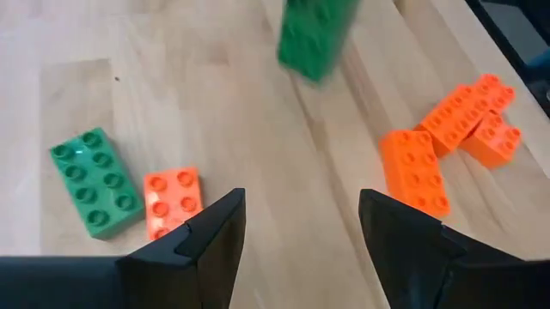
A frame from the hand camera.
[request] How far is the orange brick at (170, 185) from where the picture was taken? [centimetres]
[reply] 16.9 cm from the camera.
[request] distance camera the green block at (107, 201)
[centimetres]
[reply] Roughly 16.1 cm.
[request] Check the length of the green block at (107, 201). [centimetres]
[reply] I make the green block at (107, 201) about 6.5 cm.
